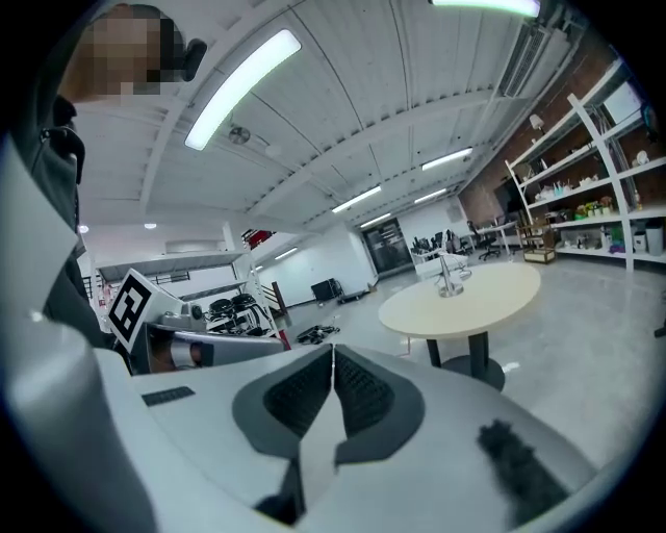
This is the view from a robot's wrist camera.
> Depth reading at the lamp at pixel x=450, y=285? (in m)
0.78 m.
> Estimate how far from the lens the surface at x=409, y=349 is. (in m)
1.56 m.
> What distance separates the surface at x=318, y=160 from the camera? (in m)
2.21 m.
